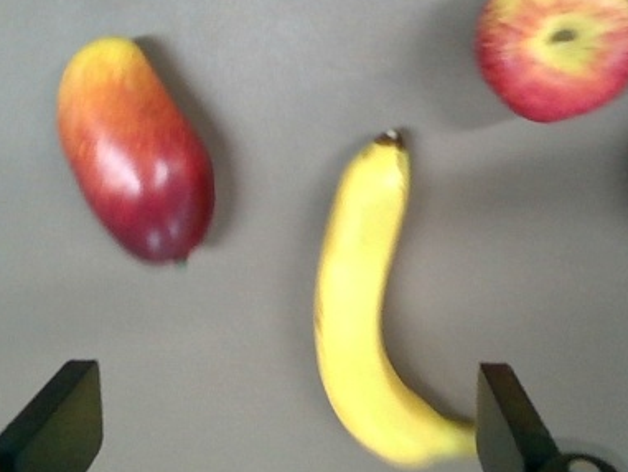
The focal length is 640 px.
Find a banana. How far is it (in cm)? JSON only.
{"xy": [386, 418], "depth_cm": 34.8}
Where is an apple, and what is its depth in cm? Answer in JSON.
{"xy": [559, 47], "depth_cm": 27.5}
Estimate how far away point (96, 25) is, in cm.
35.8
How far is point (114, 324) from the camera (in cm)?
39.1
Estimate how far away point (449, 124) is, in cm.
34.7
